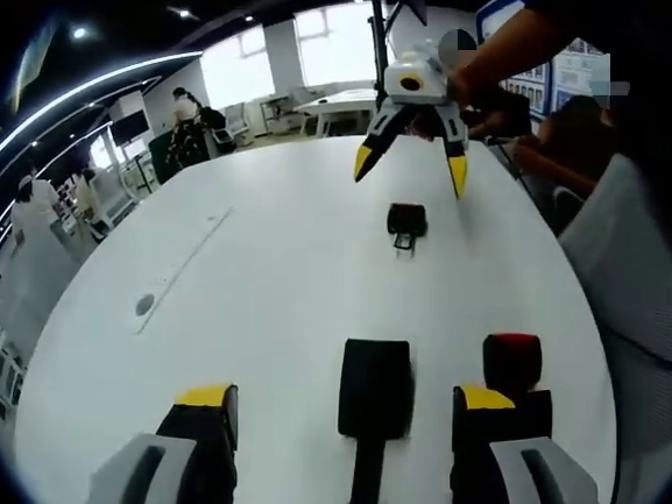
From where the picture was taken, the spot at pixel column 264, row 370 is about 19.8 cm away.
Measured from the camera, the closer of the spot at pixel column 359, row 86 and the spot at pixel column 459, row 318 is the spot at pixel column 459, row 318.
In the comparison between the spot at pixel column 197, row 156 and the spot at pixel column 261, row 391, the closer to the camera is the spot at pixel column 261, row 391.
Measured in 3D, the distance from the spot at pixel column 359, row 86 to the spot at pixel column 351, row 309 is 433.4 cm.
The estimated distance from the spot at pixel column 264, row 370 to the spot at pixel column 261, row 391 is 2.1 cm.
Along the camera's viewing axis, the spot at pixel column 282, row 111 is 396.6 cm out.
